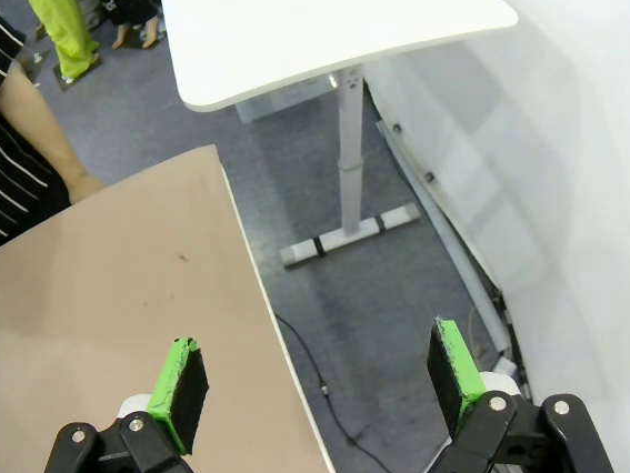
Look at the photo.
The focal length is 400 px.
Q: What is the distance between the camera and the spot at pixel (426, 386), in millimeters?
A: 1181 mm
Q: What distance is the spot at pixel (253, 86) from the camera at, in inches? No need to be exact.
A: 21 in
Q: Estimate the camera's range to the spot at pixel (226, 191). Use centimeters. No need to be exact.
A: 46 cm
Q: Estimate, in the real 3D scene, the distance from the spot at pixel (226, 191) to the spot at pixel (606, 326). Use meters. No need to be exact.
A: 0.87 m
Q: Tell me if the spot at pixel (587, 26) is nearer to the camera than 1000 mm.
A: Yes
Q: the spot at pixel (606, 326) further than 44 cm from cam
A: Yes
